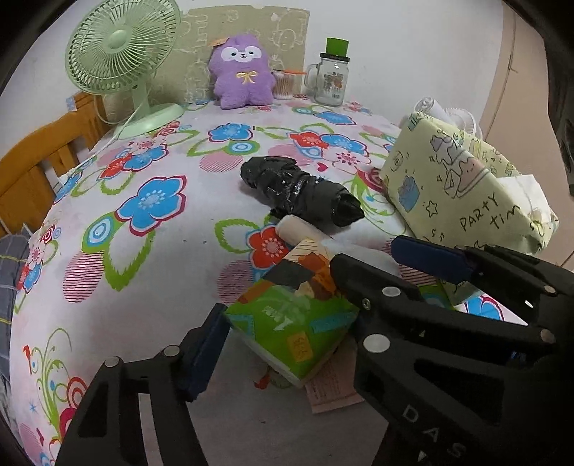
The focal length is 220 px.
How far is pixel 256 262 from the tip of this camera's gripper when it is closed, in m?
0.044

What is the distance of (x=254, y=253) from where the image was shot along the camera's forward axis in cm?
16.2

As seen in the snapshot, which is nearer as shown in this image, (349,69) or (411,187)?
(411,187)

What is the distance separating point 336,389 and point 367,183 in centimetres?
21.4

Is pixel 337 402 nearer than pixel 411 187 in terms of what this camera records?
Yes

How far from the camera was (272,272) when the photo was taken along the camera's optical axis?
12.1 cm

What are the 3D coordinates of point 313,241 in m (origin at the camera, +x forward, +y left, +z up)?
(0.135, -0.014, 0.005)

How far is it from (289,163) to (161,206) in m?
0.129

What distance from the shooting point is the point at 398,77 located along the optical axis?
53.0 centimetres

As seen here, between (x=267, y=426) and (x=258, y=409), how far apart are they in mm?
11

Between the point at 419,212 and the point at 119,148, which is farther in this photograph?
the point at 119,148

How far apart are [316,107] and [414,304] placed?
0.500m

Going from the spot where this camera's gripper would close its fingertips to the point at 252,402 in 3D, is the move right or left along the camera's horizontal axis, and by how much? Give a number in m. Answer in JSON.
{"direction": "left", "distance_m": 0.020}

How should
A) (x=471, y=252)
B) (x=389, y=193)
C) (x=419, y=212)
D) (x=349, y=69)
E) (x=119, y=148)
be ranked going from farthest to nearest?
1. (x=349, y=69)
2. (x=119, y=148)
3. (x=389, y=193)
4. (x=419, y=212)
5. (x=471, y=252)

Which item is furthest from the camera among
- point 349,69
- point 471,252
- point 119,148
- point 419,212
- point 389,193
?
point 349,69

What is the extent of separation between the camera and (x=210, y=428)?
86 mm

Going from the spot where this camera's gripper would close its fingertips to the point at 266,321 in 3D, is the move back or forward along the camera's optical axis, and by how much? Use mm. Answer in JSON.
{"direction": "back", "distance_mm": 30}

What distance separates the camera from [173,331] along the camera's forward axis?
119 millimetres

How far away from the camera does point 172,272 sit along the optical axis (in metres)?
0.145

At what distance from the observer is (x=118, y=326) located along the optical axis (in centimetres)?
11.3

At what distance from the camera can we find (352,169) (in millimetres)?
252

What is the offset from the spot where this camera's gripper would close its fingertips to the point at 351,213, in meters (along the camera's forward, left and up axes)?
(0.026, -0.046, 0.062)

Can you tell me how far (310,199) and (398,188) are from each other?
99 millimetres

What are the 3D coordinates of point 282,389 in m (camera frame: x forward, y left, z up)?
(0.106, 0.004, -0.077)

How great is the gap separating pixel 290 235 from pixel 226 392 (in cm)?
11.3

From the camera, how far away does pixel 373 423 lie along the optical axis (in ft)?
0.304

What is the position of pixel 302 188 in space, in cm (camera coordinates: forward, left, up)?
(17.1, -1.0, 5.0)
